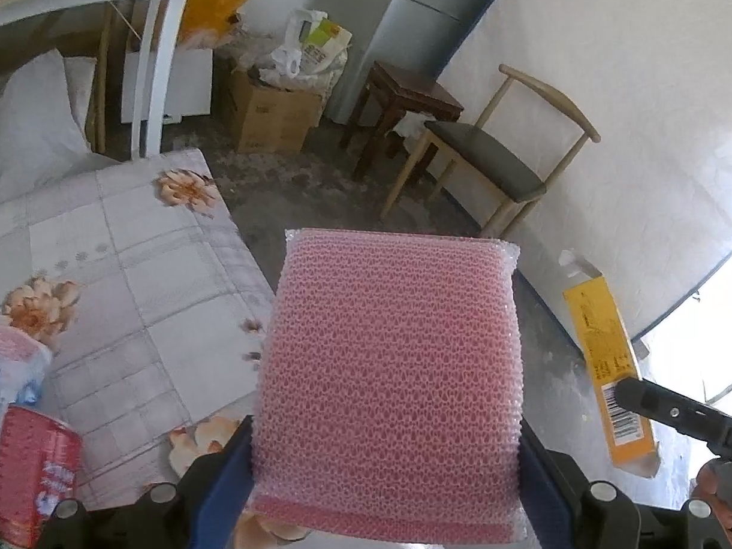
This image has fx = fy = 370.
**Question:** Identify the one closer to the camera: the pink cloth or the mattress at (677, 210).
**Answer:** The pink cloth.

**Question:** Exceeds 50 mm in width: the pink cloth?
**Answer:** Yep.

